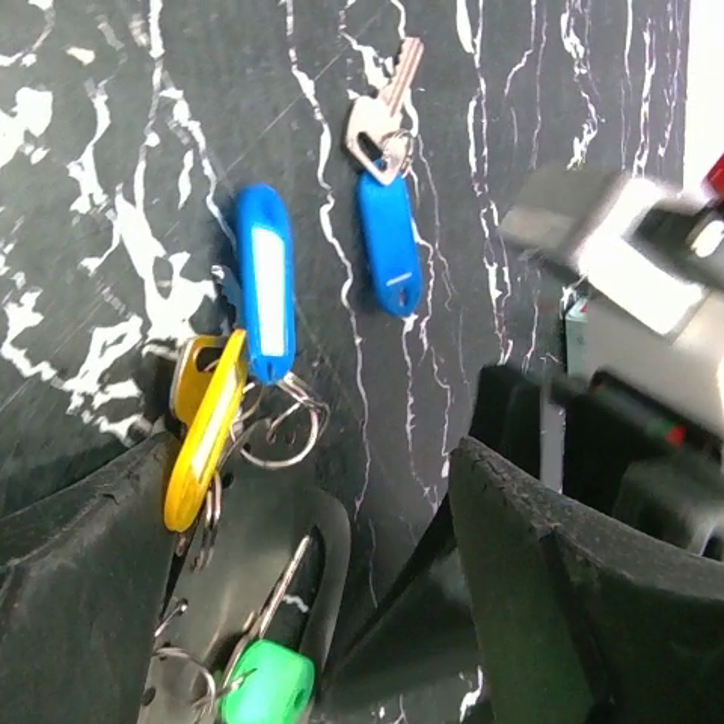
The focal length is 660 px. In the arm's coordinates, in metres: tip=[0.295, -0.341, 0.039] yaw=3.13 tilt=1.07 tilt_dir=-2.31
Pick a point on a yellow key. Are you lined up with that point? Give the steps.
Yellow key: at (198, 460)
Where the gripper would land if lowered straight down: (232, 427)
Offset right in the picture ≈ -0.025 m
Offset up in the picture ≈ 0.001 m
Picture right, in the arm's axes = (cos(yaw), sin(yaw)) = (cos(3.13), sin(3.13)) = (-1.000, 0.012)
Picture up, in the arm's axes = (-sin(yaw), cos(yaw)) = (-0.012, -1.000)
Move = offset right * picture right + offset up * picture up = -0.025 * (-1.000, 0.012) + 0.001 * (-0.012, -1.000) = (0.025, -0.001) m
Target = tip + move = (0.295, -0.341) + (0.025, -0.001) = (0.320, -0.342) m
Distance to move = sqrt(0.025^2 + (-0.001)^2) = 0.025 m
Lined up (within 0.02 m)? 0.025 >= 0.02, so no
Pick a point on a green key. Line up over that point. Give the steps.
Green key: at (269, 697)
Where the gripper would land if lowered straight down: (232, 427)
Offset right in the picture ≈ 0.005 m
Offset up in the picture ≈ -0.076 m
Picture right, in the arm's axes = (cos(yaw), sin(yaw)) = (cos(3.13), sin(3.13)) = (-1.000, 0.012)
Picture up, in the arm's axes = (-sin(yaw), cos(yaw)) = (-0.012, -1.000)
Move = offset right * picture right + offset up * picture up = 0.005 * (-1.000, 0.012) + (-0.076) * (-0.012, -1.000) = (-0.004, 0.076) m
Target = tip + move = (0.295, -0.341) + (-0.004, 0.076) = (0.291, -0.265) m
Distance to move = sqrt((-0.004)^2 + 0.076^2) = 0.076 m
Lined up before moving (within 0.02 m)? 0.076 >= 0.02, so no
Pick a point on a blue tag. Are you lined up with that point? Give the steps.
Blue tag: at (264, 237)
Where the gripper would land if lowered straight down: (232, 427)
Offset right in the picture ≈ -0.002 m
Offset up in the picture ≈ 0.047 m
Picture right, in the arm's axes = (cos(yaw), sin(yaw)) = (cos(3.13), sin(3.13)) = (-1.000, 0.012)
Picture up, in the arm's axes = (-sin(yaw), cos(yaw)) = (-0.012, -1.000)
Move = offset right * picture right + offset up * picture up = -0.002 * (-1.000, 0.012) + 0.047 * (-0.012, -1.000) = (0.001, -0.047) m
Target = tip + move = (0.295, -0.341) + (0.001, -0.047) = (0.296, -0.388) m
Distance to move = sqrt(0.001^2 + (-0.047)^2) = 0.047 m
Lined up (within 0.02 m)? 0.047 >= 0.02, so no
